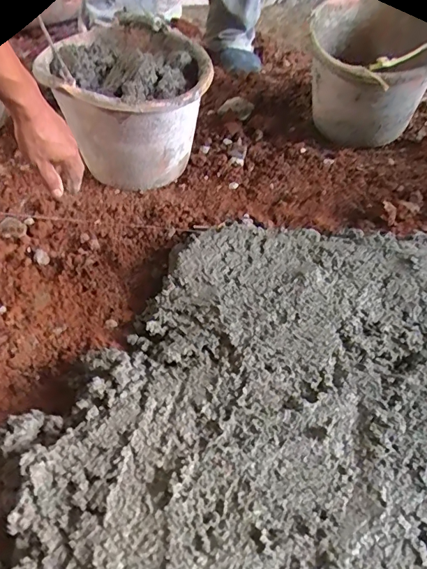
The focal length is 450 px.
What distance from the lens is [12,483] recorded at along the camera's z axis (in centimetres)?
40.3

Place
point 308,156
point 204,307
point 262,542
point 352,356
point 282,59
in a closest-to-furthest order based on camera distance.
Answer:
point 262,542 < point 352,356 < point 204,307 < point 308,156 < point 282,59

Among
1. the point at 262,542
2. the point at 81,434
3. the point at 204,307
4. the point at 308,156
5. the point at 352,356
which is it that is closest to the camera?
the point at 262,542

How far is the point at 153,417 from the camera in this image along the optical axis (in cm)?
42.8

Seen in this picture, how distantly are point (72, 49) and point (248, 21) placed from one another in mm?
575

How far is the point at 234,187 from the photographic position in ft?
2.612

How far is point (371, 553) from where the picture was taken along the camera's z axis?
342 millimetres

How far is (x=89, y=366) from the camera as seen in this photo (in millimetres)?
488

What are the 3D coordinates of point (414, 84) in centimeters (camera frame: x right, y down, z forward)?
(36.1, -36.1, 80.8)

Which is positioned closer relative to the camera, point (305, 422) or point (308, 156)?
point (305, 422)

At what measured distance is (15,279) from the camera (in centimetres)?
64.1

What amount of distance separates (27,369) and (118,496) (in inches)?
8.43

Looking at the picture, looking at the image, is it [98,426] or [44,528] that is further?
[98,426]

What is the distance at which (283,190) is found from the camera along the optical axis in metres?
0.778

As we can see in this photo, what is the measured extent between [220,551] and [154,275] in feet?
1.185

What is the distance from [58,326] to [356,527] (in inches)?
15.78

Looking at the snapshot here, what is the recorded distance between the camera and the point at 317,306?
1.713 ft

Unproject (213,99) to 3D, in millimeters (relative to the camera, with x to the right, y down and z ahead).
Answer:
(1, -430, 1042)

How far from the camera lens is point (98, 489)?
0.383 metres

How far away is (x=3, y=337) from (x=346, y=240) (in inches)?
18.12

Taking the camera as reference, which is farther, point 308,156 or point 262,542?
point 308,156

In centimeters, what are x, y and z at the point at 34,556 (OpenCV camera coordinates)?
(-14.3, 21.7, 35.8)
